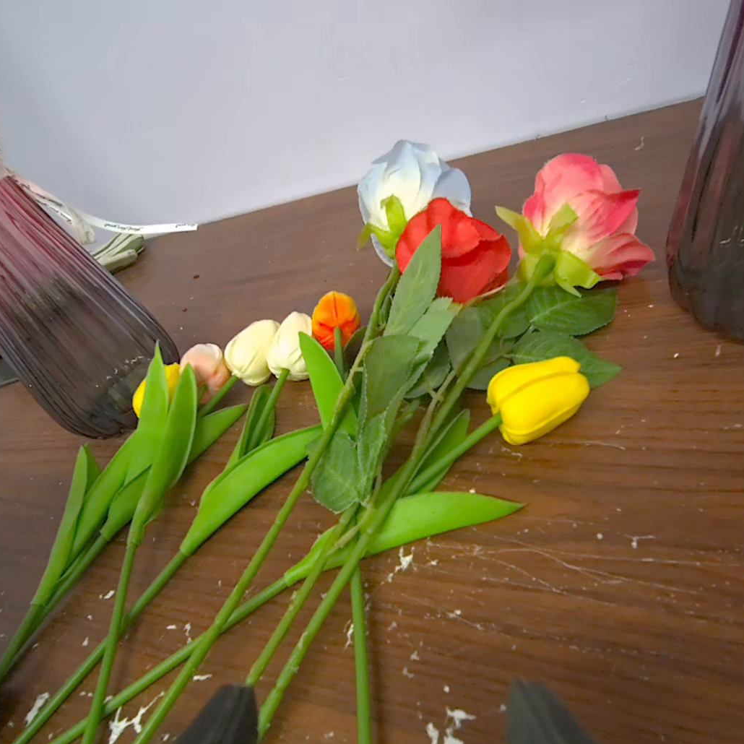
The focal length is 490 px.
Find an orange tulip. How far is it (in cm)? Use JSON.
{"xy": [335, 314], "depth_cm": 32.4}
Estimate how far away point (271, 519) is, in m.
0.274
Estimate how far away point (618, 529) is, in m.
0.200
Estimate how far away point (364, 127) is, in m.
0.521
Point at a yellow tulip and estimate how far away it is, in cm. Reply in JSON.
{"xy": [537, 392], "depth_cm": 22.2}
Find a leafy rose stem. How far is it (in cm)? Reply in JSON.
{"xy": [205, 642], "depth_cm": 22.9}
